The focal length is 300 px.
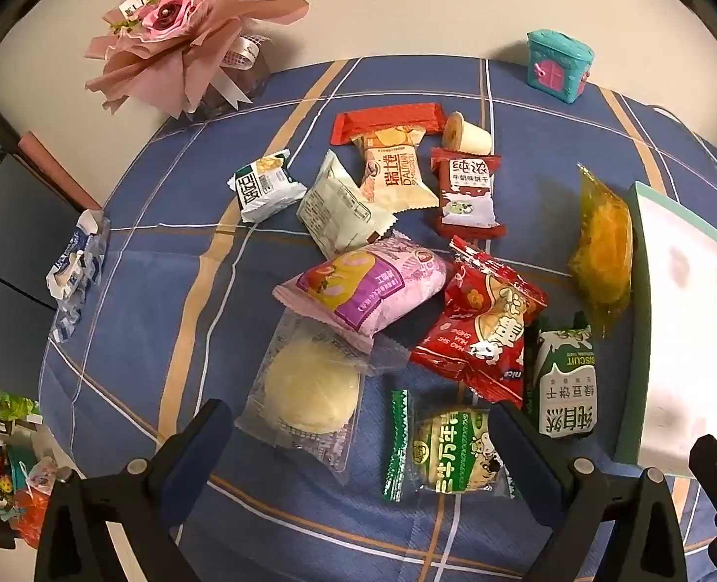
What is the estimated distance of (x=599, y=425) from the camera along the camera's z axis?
0.132 metres

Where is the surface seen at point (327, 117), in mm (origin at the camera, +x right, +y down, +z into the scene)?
(-36, -205, 314)

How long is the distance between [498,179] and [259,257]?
21.3cm

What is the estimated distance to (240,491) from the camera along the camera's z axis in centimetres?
16.5

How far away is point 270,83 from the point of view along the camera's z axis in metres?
0.418

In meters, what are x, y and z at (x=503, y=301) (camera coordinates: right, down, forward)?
(0.074, 0.004, 0.143)

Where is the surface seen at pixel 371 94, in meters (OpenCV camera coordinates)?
(0.015, -0.246, 0.320)

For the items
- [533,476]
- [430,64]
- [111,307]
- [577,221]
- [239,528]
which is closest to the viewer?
[533,476]

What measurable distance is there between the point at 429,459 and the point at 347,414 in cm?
5.2

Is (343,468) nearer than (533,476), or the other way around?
(533,476)

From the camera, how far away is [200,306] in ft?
0.780

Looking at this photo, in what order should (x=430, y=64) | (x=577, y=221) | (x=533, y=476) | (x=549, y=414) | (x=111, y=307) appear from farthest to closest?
(x=430, y=64)
(x=111, y=307)
(x=577, y=221)
(x=549, y=414)
(x=533, y=476)

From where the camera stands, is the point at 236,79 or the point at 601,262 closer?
the point at 601,262

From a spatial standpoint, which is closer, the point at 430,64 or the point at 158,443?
the point at 158,443

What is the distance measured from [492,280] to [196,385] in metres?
0.224

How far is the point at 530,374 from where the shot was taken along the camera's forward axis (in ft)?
0.485

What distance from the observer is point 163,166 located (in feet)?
1.263

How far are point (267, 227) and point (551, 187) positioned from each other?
251 millimetres

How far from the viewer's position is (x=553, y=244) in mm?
191

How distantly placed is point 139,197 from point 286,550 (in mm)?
488

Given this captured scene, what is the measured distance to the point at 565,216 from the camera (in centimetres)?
19.8

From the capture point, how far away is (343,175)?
0.686 ft

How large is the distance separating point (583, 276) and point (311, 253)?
19.8cm
